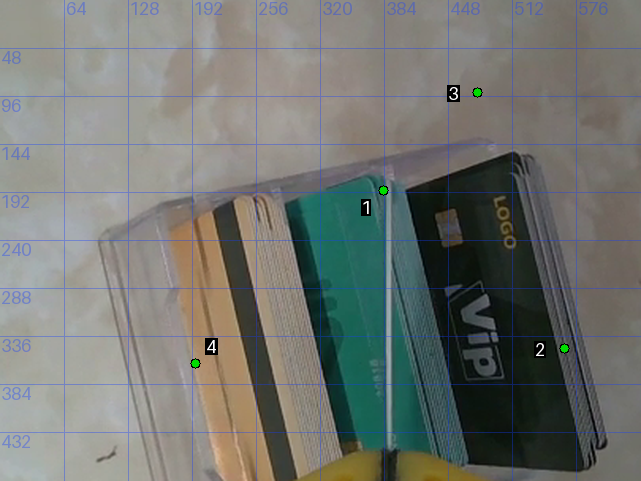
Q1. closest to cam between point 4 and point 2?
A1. point 2

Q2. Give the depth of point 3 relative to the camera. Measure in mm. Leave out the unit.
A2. 259

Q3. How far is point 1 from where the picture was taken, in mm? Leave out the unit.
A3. 174

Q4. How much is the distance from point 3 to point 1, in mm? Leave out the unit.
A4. 109

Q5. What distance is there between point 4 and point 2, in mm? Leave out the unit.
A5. 111

